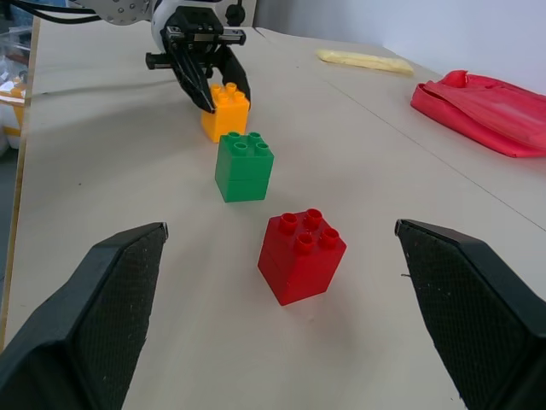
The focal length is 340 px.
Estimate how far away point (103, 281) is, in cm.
6.4
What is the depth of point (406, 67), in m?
0.696
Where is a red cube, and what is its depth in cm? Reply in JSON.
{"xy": [302, 249], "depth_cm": 16.3}
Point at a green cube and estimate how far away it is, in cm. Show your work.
Pixel: (245, 157)
Edges: (244, 135), (244, 200)
Size in pixels = 200 - 135 = 65 px
True size: about 4.7 cm
Distance = focal length * true size / size in pixels = 340 * 4.7 / 65 = 24.6 cm
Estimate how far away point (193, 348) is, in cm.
15.3
